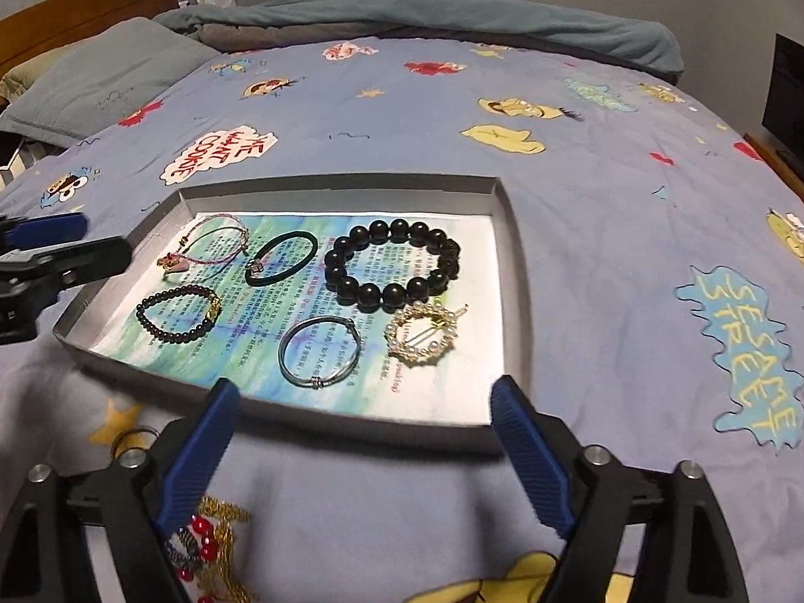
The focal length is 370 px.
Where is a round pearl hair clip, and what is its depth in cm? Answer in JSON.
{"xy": [413, 350], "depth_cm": 19.3}
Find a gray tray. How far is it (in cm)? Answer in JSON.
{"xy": [456, 194], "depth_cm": 26.4}
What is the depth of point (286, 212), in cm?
30.7
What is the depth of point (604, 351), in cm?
17.3
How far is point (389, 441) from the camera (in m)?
0.146
